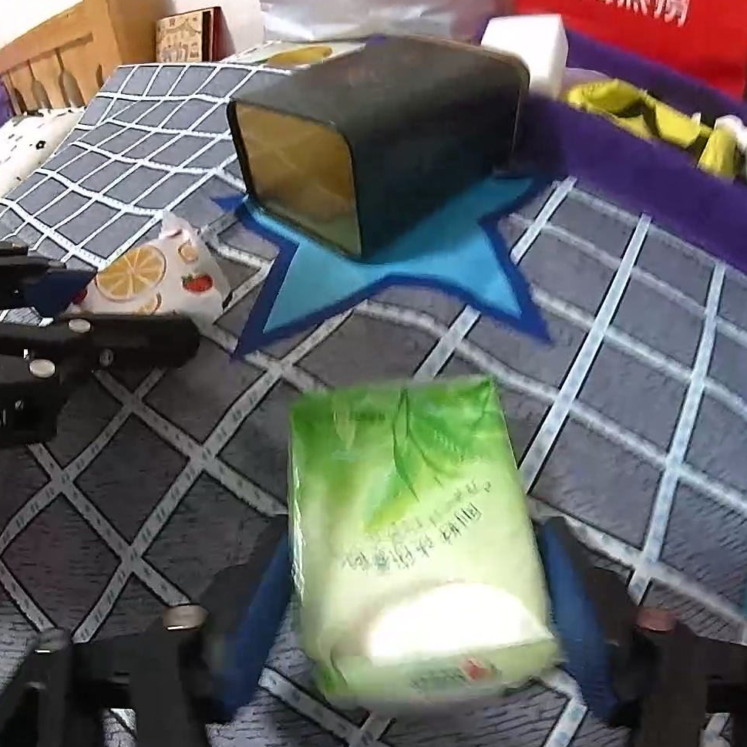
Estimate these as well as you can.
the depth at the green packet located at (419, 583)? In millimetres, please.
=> about 96 millimetres
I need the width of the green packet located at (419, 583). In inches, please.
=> about 2.1 inches
